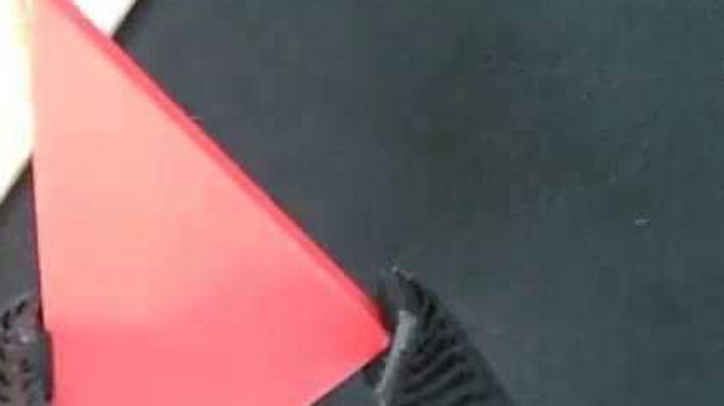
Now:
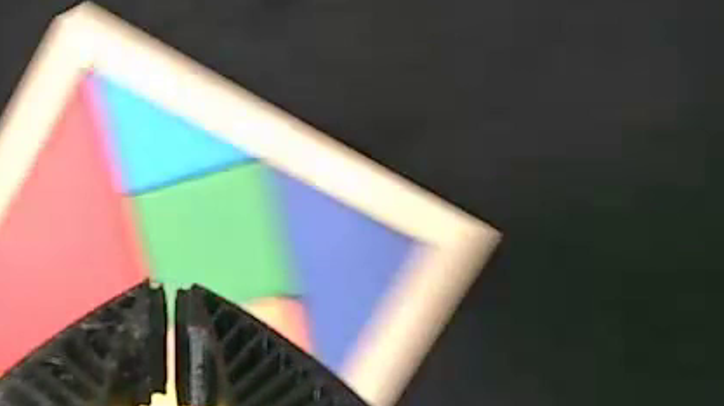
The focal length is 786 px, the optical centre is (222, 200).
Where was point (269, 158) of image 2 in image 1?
out of view
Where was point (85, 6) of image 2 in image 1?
out of view
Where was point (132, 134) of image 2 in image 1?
out of view
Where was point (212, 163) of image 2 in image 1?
out of view
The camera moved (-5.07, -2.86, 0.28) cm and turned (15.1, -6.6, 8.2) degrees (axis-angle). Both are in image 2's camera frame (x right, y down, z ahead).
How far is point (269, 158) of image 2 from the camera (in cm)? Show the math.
Match in image 1: out of view, so can't triangulate
Depth by eye ≈ 20.9 cm
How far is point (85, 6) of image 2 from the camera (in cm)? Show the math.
Match in image 1: out of view, so can't triangulate
Depth by eye ≈ 21.0 cm
